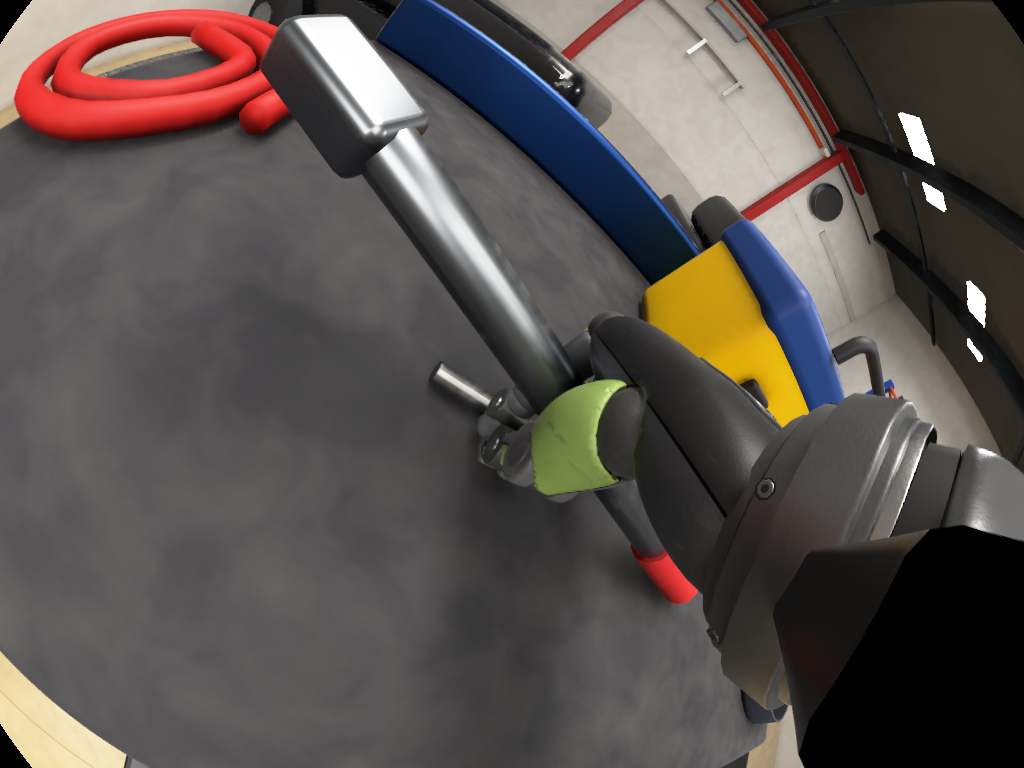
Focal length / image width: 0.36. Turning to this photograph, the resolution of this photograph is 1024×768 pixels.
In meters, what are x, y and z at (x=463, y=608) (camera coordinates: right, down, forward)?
(-0.020, 0.094, 0.135)

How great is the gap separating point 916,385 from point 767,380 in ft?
24.474

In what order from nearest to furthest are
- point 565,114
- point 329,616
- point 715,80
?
point 329,616 → point 565,114 → point 715,80

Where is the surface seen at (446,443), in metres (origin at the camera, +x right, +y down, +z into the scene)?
(-0.030, 0.027, 0.168)

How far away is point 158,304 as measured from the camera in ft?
0.315

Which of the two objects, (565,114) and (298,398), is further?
(565,114)

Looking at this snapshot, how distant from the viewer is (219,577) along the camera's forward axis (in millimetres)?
81

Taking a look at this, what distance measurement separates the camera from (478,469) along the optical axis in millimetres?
173

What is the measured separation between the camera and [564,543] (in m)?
0.188

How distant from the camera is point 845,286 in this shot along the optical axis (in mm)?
4982

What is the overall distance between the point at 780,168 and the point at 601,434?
6889 mm

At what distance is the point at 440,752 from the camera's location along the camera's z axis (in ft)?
0.304

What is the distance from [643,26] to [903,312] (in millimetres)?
7019

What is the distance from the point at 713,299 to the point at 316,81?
35.1cm

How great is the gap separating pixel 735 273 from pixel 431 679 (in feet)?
1.282

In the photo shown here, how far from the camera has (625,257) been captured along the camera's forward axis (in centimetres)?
50.2

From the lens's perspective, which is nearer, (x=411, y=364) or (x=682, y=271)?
(x=411, y=364)

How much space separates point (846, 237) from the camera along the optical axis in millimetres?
4402

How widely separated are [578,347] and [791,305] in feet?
0.719

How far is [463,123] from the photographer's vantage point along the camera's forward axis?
0.356 meters

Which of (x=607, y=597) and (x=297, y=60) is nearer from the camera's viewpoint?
(x=297, y=60)

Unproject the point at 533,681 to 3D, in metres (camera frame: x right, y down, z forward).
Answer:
(0.010, 0.140, 0.135)

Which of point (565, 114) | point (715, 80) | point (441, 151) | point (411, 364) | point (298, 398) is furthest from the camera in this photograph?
point (715, 80)
